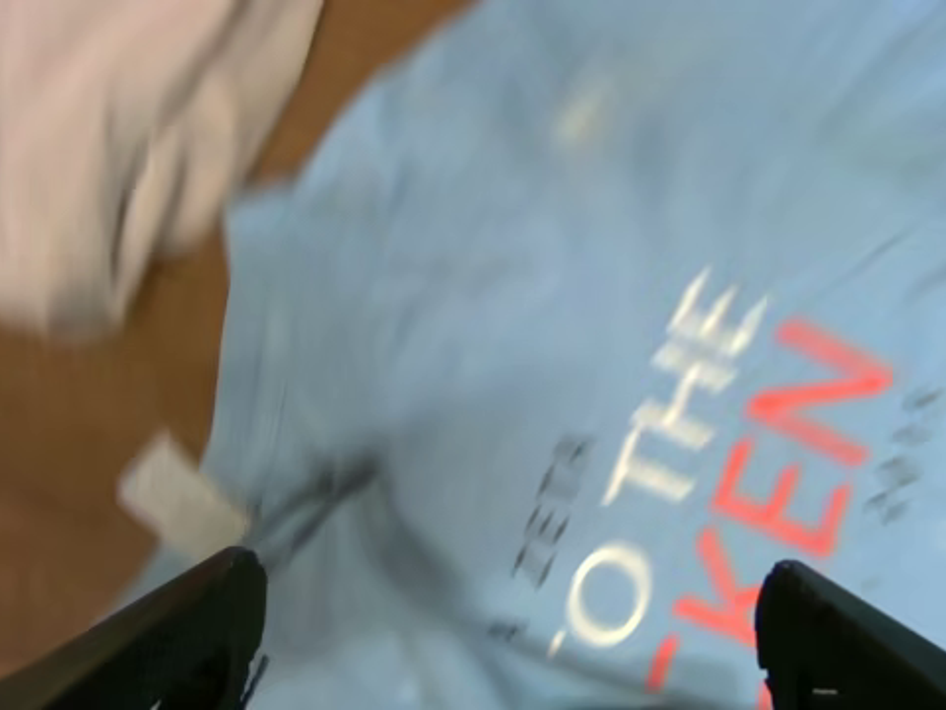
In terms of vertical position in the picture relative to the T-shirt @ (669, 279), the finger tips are further down.
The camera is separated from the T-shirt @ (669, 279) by 26 cm.
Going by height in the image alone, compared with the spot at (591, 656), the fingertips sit higher.
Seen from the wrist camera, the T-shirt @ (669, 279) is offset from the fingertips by 6 cm to the right.
